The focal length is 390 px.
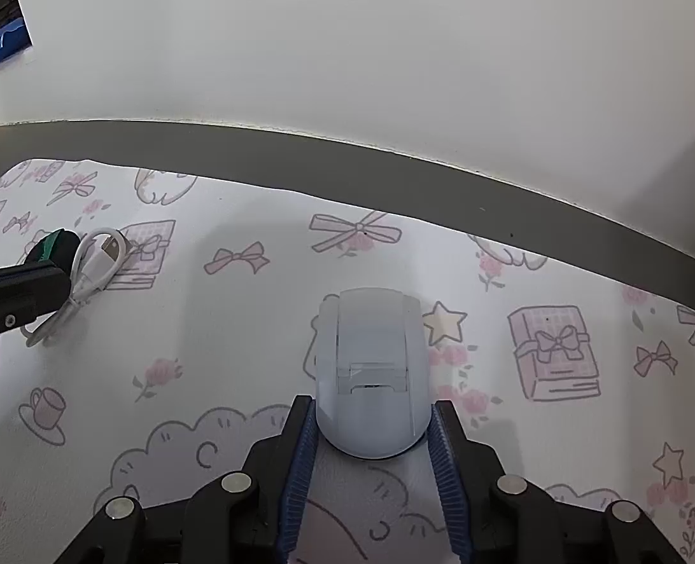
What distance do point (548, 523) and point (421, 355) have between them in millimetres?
75

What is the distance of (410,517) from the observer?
10.6cm

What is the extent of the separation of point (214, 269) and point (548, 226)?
16.0cm

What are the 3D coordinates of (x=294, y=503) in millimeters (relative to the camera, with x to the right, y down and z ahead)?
(-13, 50, 78)

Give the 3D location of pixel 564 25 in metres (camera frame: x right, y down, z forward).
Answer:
(0.087, -0.109, 0.119)

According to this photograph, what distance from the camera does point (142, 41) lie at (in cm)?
19.2

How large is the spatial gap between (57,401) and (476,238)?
0.200 metres

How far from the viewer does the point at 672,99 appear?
11.6 cm

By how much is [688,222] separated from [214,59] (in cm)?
28.6

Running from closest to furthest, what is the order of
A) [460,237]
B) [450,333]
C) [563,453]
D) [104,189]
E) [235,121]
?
[563,453]
[450,333]
[460,237]
[104,189]
[235,121]

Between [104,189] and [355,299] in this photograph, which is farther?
[104,189]

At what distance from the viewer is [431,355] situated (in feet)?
0.456

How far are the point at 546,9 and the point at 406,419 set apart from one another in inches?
6.63

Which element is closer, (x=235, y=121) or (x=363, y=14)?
(x=363, y=14)

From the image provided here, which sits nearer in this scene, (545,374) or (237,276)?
(545,374)

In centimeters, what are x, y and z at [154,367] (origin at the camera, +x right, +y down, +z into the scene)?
(-7.6, 3.2, 13.8)

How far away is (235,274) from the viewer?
0.162 metres

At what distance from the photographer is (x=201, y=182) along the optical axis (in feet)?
0.656

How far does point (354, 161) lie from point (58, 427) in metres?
0.192

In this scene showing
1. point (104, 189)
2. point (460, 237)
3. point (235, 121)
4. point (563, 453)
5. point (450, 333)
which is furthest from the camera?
point (235, 121)

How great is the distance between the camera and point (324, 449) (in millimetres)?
120

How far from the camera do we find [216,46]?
0.611 feet

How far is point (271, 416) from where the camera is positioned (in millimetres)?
127
